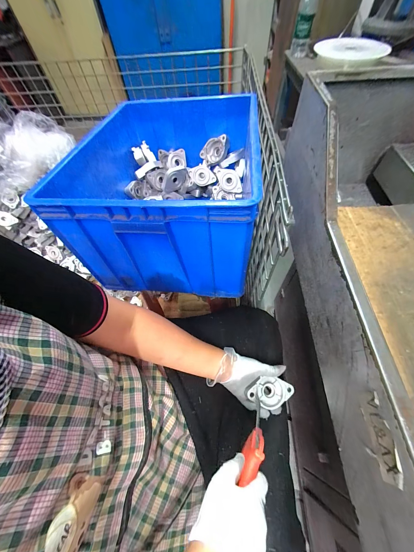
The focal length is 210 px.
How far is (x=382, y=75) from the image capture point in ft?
1.411

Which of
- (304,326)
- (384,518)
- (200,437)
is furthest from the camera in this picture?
(304,326)

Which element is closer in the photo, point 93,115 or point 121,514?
point 121,514

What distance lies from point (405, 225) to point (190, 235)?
14.35 inches

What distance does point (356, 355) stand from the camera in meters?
0.259

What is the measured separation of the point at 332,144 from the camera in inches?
13.28

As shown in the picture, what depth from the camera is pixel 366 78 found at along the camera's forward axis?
0.435 meters

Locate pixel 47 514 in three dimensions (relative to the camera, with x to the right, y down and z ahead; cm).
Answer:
(-13.6, 20.2, 17.9)

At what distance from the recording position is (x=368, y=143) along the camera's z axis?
21.11 inches

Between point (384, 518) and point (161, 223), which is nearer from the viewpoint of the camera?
point (384, 518)

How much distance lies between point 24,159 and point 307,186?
1.236 meters

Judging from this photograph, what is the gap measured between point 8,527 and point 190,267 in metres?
0.400

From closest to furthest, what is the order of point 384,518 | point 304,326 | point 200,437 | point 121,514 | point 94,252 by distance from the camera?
1. point 384,518
2. point 121,514
3. point 200,437
4. point 94,252
5. point 304,326

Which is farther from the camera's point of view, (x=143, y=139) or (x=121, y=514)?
(x=143, y=139)

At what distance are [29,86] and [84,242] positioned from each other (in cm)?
109.7

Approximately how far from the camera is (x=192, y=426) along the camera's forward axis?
15.37 inches

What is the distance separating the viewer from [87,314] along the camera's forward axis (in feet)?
0.963

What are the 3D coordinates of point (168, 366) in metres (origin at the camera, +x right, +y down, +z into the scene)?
(-0.075, 0.176, 0.408)

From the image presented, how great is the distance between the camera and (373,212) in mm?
379

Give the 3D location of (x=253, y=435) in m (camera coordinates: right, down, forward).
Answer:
(0.073, 0.249, 0.330)

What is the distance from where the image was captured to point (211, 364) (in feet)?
1.366

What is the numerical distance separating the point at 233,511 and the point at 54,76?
1.506m

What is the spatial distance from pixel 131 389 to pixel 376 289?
0.402m
